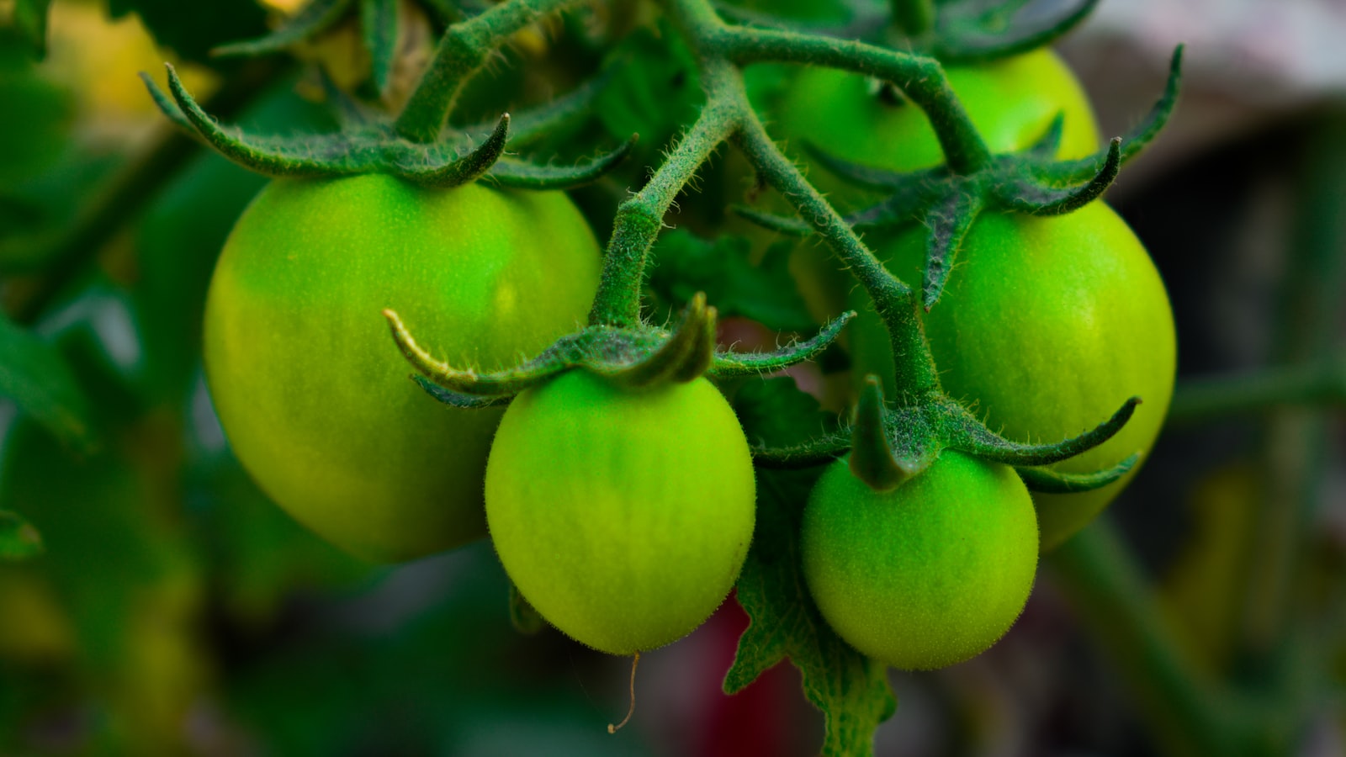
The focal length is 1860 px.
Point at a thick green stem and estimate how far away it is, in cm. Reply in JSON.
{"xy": [856, 260], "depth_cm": 19.5}
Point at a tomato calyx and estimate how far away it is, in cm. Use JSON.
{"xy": [388, 148], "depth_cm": 20.6}
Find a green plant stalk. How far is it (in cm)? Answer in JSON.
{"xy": [850, 60], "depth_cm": 20.1}
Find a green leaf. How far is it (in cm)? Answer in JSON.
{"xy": [789, 595], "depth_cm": 19.9}
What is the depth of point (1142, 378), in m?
0.207
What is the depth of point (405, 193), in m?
0.203
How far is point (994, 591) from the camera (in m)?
0.186
